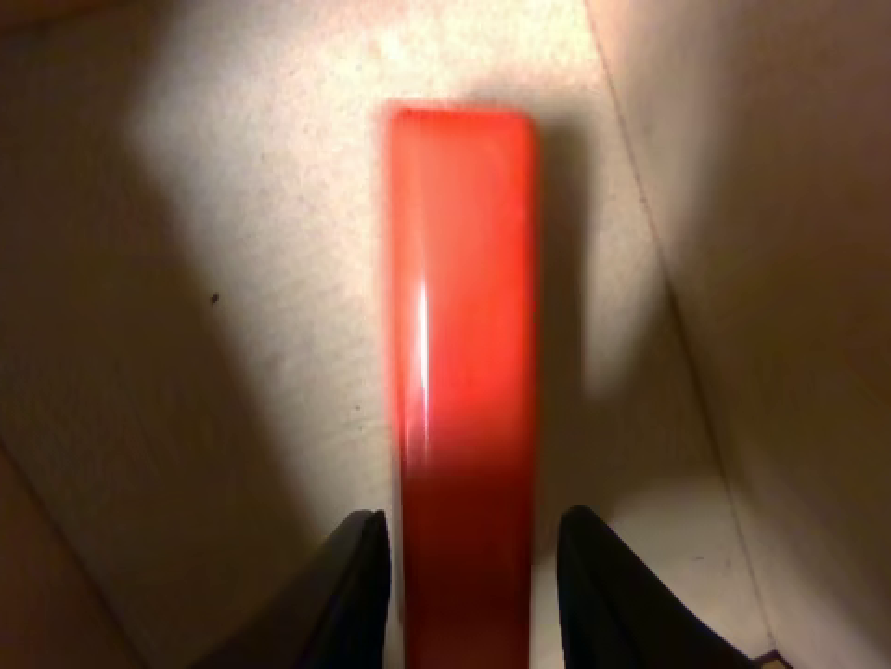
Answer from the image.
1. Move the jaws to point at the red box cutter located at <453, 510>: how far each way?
left 3 millimetres / up 11 millimetres
